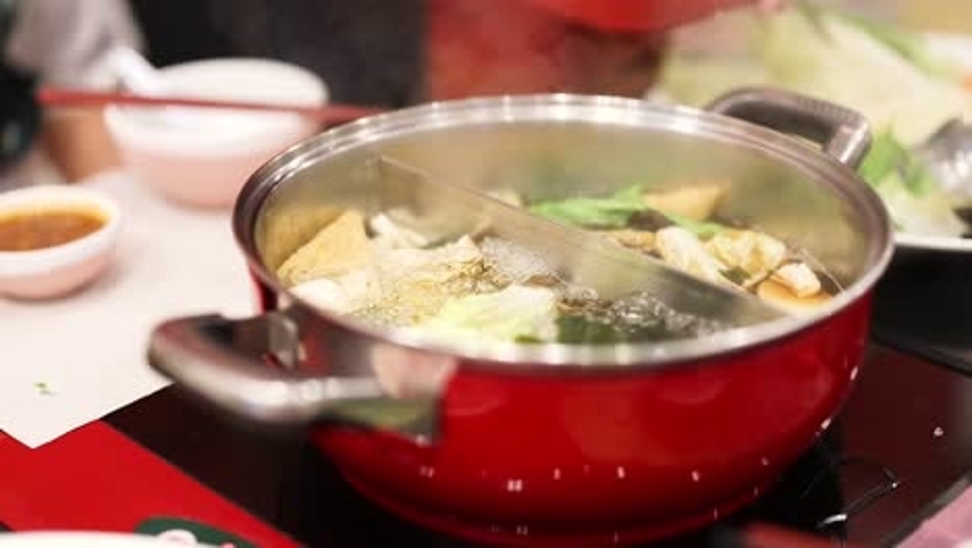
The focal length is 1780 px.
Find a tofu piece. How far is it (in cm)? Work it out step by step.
Location: (329, 252)
Edge pixels: (281, 281), (364, 231)
Size in the image = sqrt((364 - 281)**2 + (281 - 231)**2) = 97 px
Actual size ~ 4.3 cm
Distance from the camera = focal length * actual size / size in the image = 1780 * 4.3 / 97 = 78.9 cm
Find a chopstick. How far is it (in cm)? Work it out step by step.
Location: (177, 100)
Edge pixels: (36, 96), (376, 113)
Size in the image = sqrt((376 - 36)**2 + (113 - 96)**2) = 340 px
Actual size ~ 18.2 cm
Distance from the camera = focal length * actual size / size in the image = 1780 * 18.2 / 340 = 95.3 cm
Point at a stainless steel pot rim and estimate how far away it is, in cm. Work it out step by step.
Location: (576, 113)
Edge pixels: (239, 200), (887, 243)
Size in the image = sqrt((887 - 239)**2 + (243 - 200)**2) = 649 px
Actual size ~ 28.1 cm
Distance from the camera = focal length * actual size / size in the image = 1780 * 28.1 / 649 = 77.1 cm
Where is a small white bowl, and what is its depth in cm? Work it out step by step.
Location: (212, 131)
Edge pixels: (125, 162), (322, 84)
Size in the image = sqrt((322 - 125)**2 + (162 - 84)**2) = 212 px
Actual size ~ 11.4 cm
Distance from the camera = focal length * actual size / size in the image = 1780 * 11.4 / 212 = 95.7 cm
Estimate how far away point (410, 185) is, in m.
0.81
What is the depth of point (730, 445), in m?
0.65
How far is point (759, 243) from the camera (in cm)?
80.5
